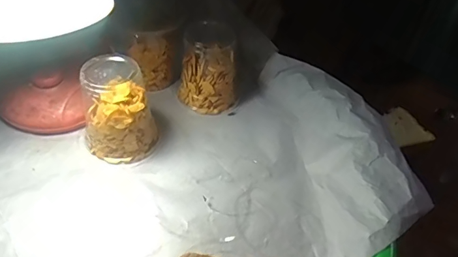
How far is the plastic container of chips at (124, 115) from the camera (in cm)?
40.9
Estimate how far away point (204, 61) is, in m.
0.443
